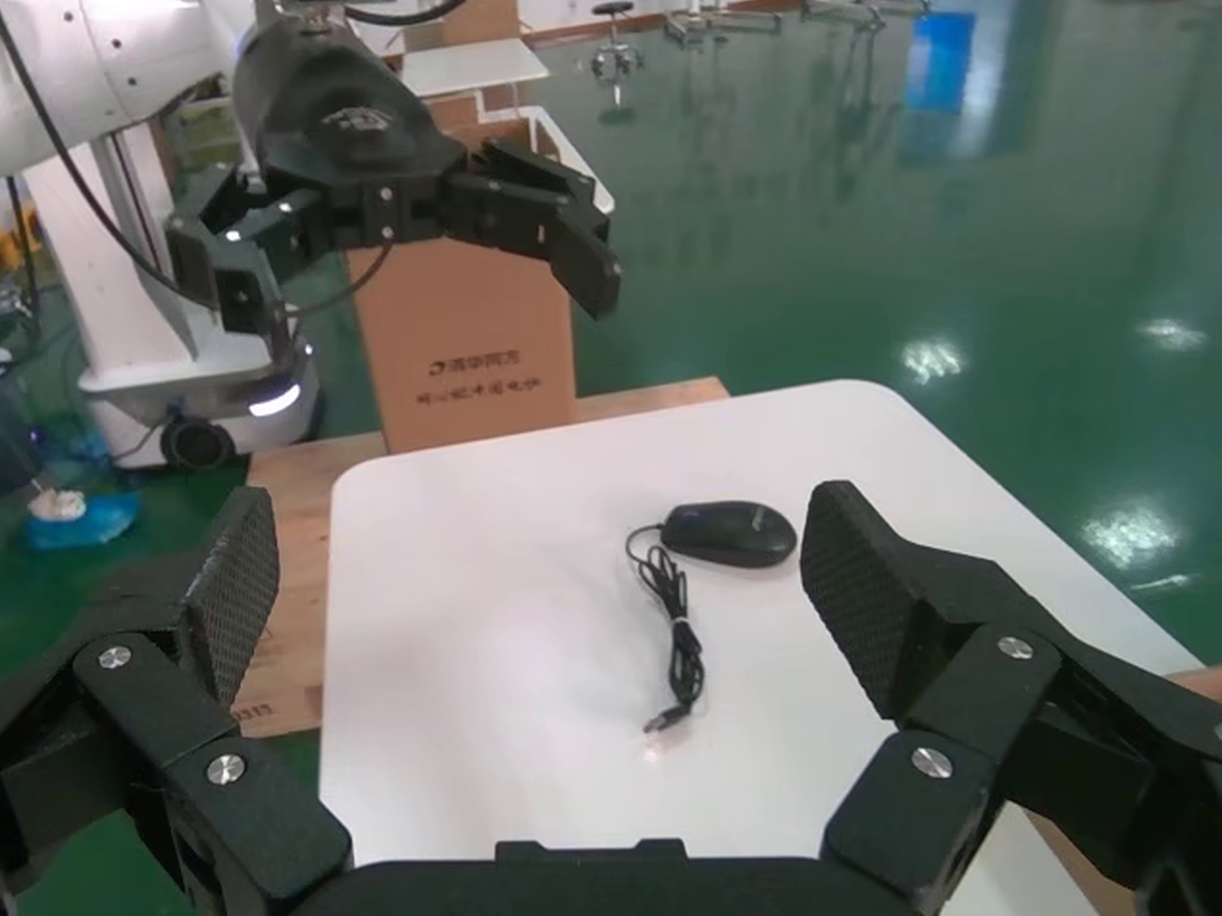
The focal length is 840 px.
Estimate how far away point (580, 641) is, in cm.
62.5
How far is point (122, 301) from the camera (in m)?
2.134
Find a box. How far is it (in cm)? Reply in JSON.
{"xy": [462, 305], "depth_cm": 159.0}
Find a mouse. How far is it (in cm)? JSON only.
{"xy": [724, 532], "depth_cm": 68.2}
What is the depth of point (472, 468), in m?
0.825
